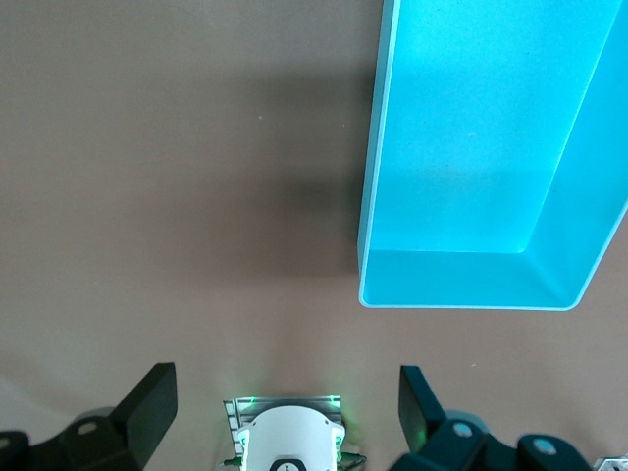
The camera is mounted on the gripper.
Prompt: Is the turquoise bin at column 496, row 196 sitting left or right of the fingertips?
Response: right

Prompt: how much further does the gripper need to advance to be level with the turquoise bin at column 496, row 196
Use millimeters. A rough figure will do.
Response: 293

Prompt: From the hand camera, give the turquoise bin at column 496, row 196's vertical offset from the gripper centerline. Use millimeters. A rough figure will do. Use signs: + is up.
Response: 74

